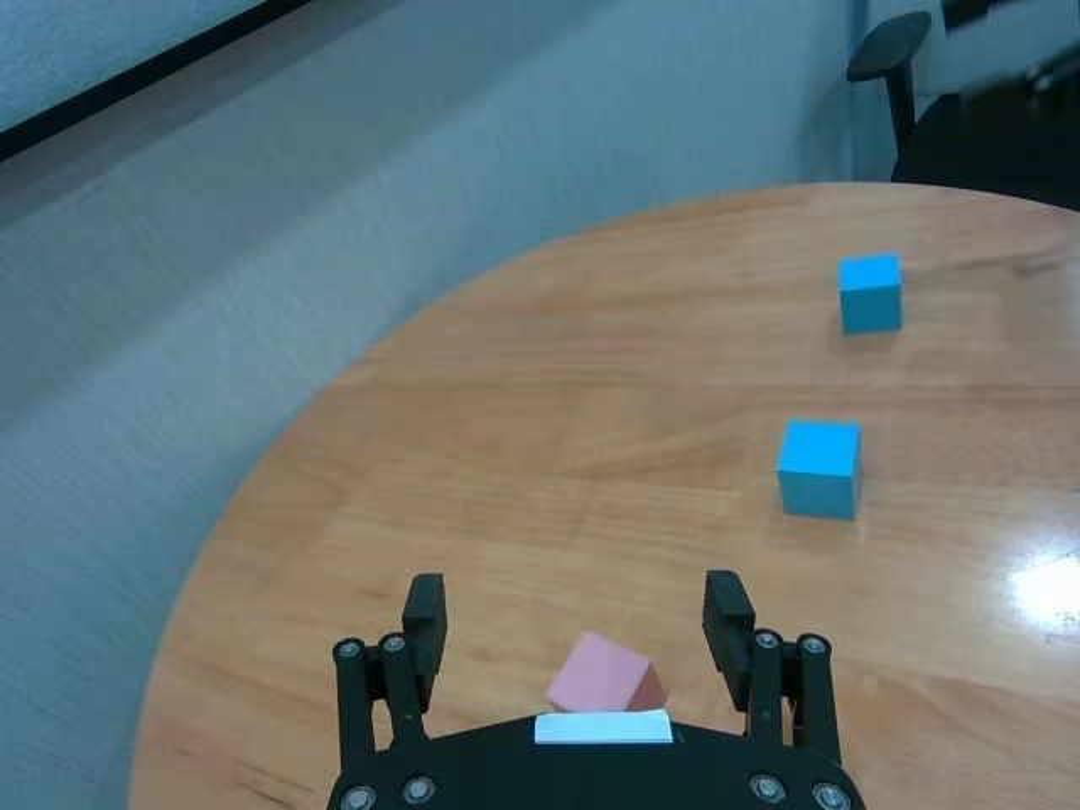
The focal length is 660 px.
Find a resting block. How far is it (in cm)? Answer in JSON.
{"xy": [819, 468], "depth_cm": 27.7}
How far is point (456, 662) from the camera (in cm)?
30.7
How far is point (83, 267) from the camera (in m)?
0.406
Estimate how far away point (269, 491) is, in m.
0.465
